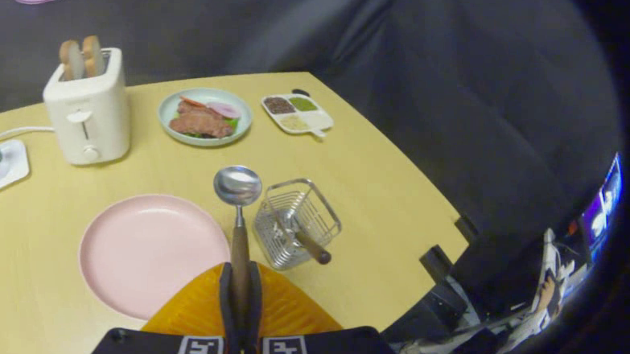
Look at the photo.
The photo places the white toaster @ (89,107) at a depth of 10 inches.
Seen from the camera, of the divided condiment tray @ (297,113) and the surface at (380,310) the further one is the divided condiment tray @ (297,113).
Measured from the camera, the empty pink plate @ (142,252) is 11 inches away.
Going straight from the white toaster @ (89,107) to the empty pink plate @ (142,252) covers 10 inches.
